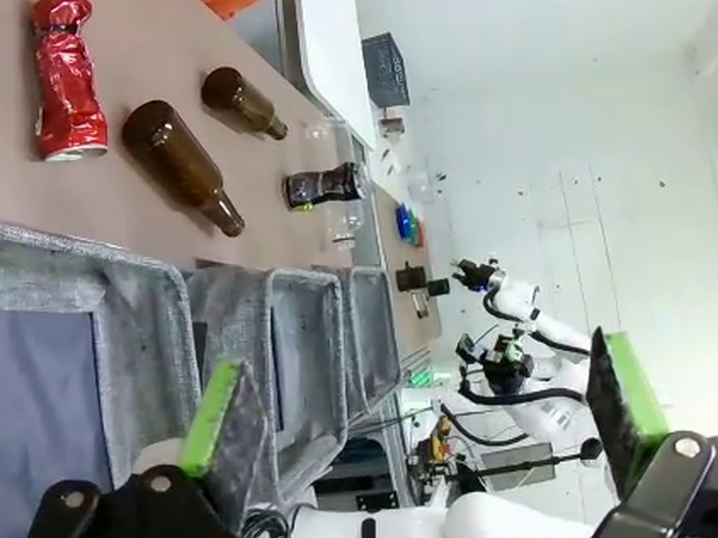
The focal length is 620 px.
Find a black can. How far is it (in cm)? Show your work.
Location: (322, 188)
Endpoints: (282, 193), (365, 179)
Size in the image = √((365 - 282)² + (193 - 179)²) = 84 px
Physical size ≈ 13.3 cm
Depth = focal length · physical size / size in the image = 620 · 13.3 / 84 = 98.2 cm
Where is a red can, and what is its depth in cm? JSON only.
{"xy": [67, 77], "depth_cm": 40.3}
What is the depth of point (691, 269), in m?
3.516
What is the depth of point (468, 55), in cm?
347.2
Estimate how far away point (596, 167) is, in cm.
369.4
